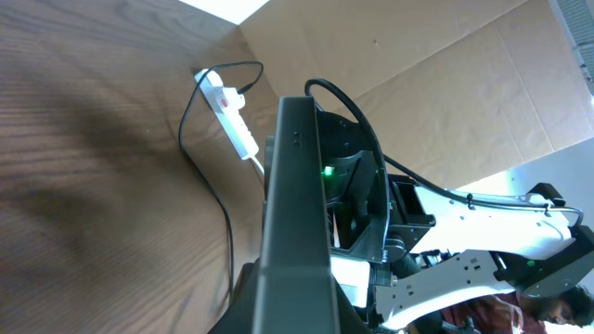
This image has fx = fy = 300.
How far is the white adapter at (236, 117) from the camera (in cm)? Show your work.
Actual size ≈ 19.2 cm
Endpoints: (209, 73), (257, 152)
Apparent size = √((257 - 209)² + (152 - 73)²) = 92 px
Distance from the camera = focal length · actual size / apparent size = 300 · 19.2 / 92 = 62.6 cm
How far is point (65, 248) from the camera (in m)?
0.286
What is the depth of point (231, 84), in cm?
76.5
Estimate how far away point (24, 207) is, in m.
0.271
